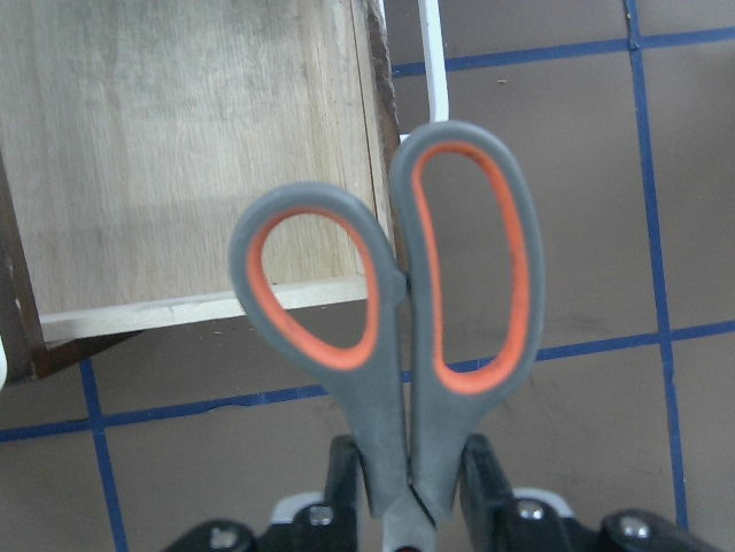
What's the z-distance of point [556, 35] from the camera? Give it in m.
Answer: ~0.427 metres.
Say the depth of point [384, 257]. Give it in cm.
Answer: ~13.9 centimetres.
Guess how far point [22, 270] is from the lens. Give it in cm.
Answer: ~22.2 centimetres.
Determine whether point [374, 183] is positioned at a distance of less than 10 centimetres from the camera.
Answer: No.
